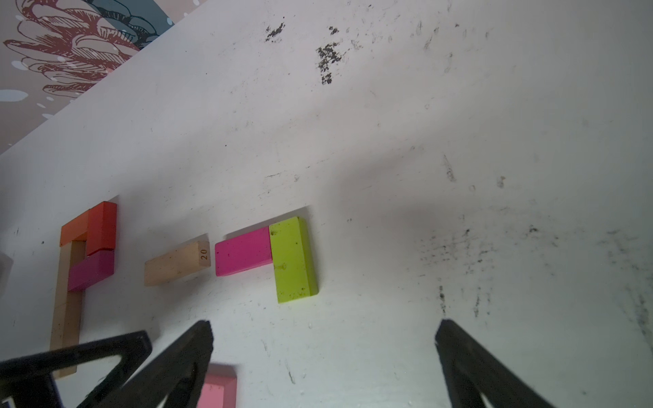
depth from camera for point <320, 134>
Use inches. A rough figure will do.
9 inches
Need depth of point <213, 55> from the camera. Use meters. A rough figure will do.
0.31 meters
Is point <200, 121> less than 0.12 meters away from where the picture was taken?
no
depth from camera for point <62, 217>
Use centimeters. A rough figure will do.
35 centimeters
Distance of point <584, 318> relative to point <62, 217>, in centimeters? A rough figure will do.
60 centimeters
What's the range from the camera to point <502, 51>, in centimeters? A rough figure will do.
18 centimeters
